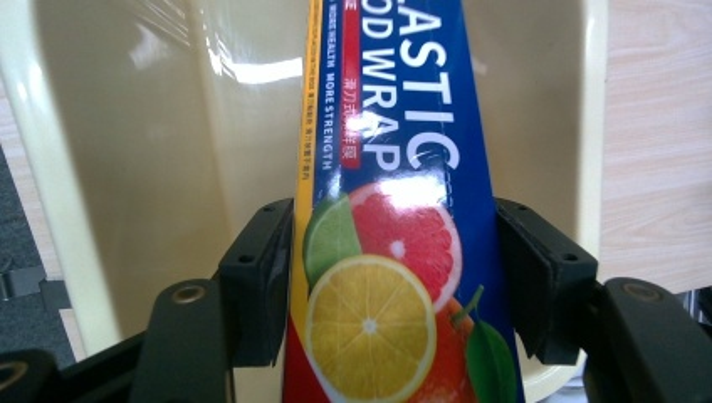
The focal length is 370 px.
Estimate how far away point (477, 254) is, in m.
0.087
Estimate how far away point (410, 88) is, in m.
0.104
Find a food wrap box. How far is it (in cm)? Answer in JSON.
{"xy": [402, 333], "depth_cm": 8.0}
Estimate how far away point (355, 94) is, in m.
0.100
